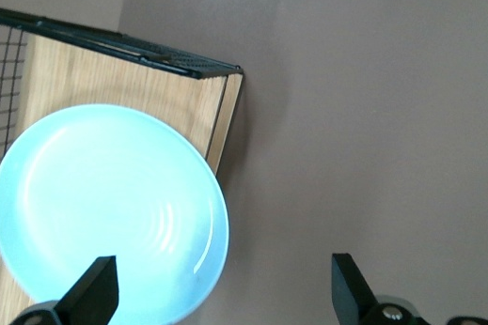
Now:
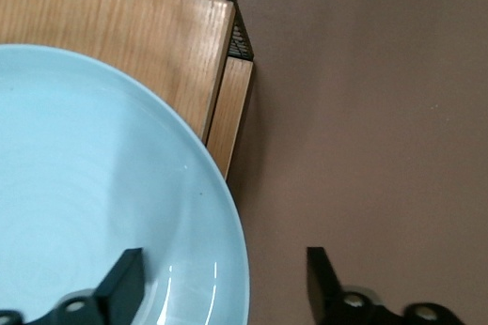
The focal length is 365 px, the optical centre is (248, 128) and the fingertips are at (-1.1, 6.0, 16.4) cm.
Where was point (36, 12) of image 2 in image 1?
[109, 76]
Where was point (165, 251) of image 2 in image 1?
[184, 212]
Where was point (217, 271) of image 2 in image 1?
[212, 224]
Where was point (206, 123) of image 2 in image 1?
[208, 145]
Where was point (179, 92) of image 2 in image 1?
[193, 127]
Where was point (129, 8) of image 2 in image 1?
[164, 78]
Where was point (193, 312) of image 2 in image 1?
[199, 244]
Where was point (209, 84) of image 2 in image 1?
[210, 123]
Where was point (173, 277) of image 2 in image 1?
[189, 226]
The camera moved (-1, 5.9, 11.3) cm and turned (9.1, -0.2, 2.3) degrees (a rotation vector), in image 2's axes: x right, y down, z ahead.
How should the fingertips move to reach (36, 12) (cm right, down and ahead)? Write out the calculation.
In image 1: (109, 76)
Lens distortion: small
Without the rotation = (109, 76) rotated by (-9.1, 0.2, -2.3) degrees = (111, 140)
Disparity in y = 140 - 12 = 128 px
Pixels from centre = 140 - 128 = 12 px
Depth = (focal length * move down - pixels from centre * move ahead) / disparity = (365 * 5.9 - 12 * 11.3) / 128 = (2153.5 - 135.6) / 128 = 2017.9 / 128 = 15.8 cm
Right of the camera: about -9.4 cm
Down from the camera: about -5.0 cm
Offset = (right, down, depth) - fingertips = (-9.4, -5.0, 15.8) - (-1.1, 6.0, 16.4) = (-8.3, -11.0, -0.6) cm
Would the fingertips close on that exact spot? no
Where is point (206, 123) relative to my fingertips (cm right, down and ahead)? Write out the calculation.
In image 1: (208, 145)
Lens distortion: small
Without the rotation = (208, 145) rotated by (-9.1, 0.2, -2.3) degrees = (210, 206)
Disparity in y = 206 - 123 = 83 px
Pixels from centre = 206 - 128 = 78 px
Depth = (focal length * move down - pixels from centre * move ahead) / disparity = (365 * 5.9 - 78 * 11.3) / 83 = (2153.5 - 881.4) / 83 = 1272.1 / 83 = 15.3 cm
Right of the camera = (x - centre x) * depth / focal length = (206 - 248) * 15.3 / 365 = -1.8 cm
Down from the camera = (y - centre y) * depth / focal length = (123 - 128) * 15.3 / 365 = -0.2 cm
Offset = (right, down, depth) - fingertips = (-1.8, -0.2, 15.3) - (-1.1, 6.0, 16.4) = (-0.7, -6.2, -1.1) cm
Would the fingertips close on that exact spot? no
